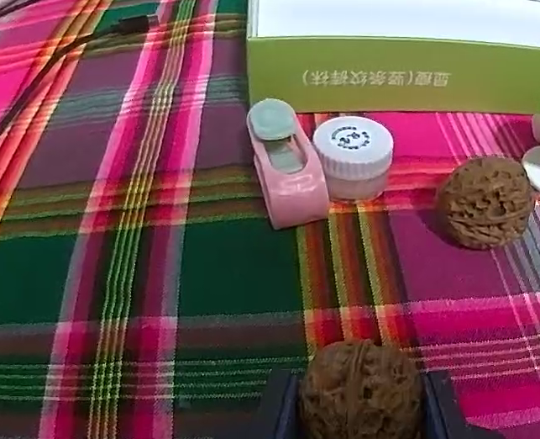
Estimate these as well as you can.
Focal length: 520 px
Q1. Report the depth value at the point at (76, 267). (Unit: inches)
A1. 6.3 inches

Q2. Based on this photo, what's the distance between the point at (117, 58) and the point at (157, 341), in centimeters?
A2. 17.4 centimeters

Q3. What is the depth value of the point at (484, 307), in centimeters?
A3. 14.0 centimeters

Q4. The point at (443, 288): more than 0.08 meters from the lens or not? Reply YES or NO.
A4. YES

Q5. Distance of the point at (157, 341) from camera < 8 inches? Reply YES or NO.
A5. YES

